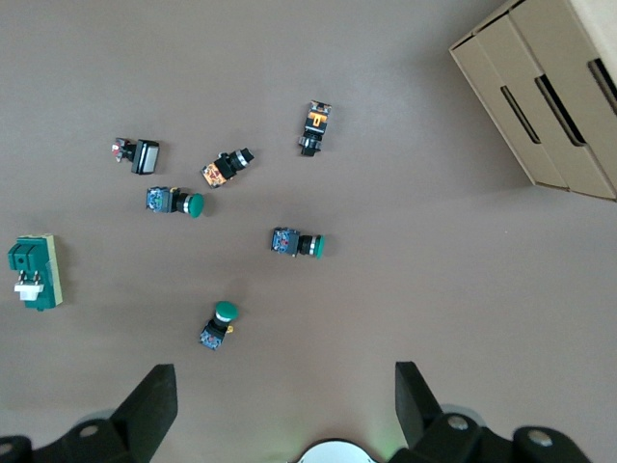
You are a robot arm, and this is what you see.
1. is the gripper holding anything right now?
no, nothing
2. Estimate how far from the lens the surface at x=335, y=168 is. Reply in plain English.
Somewhere near 570 millimeters.
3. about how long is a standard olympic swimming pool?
it's 50 metres long.
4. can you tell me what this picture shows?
several small electrical-looking parts, some with green or black ends, are scattered on a plain grey surface, with a beige drawer-like unit in the top right corner and dark gripper parts along the bottom edge.
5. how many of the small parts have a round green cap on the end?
three
